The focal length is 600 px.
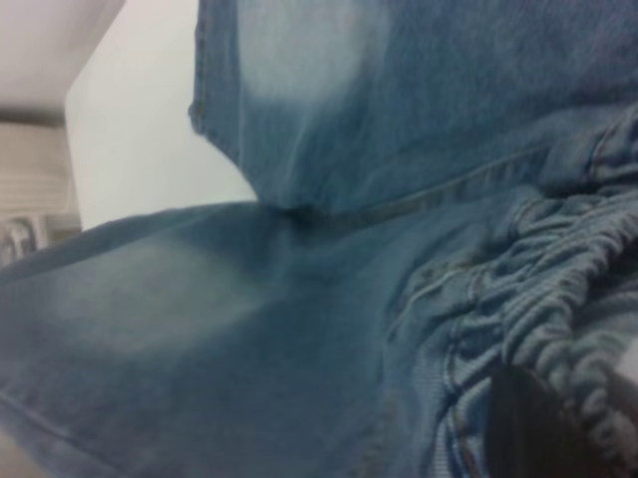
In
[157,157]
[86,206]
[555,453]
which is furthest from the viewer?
[86,206]

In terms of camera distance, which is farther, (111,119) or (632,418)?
(111,119)

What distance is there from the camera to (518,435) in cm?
10.0

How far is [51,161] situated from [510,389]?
39.22 inches

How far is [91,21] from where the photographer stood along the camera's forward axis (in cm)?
79.9

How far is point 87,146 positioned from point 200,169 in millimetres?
349

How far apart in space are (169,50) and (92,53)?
275 millimetres

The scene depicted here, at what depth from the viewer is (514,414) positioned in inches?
4.11

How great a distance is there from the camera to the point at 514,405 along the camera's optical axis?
106 mm

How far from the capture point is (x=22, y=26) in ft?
2.560

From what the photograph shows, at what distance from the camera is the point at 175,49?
0.600 m

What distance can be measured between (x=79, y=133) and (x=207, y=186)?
39.9 centimetres

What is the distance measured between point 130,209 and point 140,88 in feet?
0.510

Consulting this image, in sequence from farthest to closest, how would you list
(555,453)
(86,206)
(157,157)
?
(86,206) → (157,157) → (555,453)

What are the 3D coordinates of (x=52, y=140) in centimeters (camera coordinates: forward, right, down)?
(98.8, -42.2, -16.7)

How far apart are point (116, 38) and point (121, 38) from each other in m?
0.016

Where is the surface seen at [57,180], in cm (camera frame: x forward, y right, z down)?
(99.7, -41.7, -10.3)

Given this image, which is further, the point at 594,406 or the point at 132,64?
the point at 132,64

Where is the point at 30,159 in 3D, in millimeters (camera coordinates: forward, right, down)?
(960, -443, -132)

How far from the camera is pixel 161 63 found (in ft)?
2.067

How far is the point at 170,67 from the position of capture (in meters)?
0.614

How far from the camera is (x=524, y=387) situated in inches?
4.35
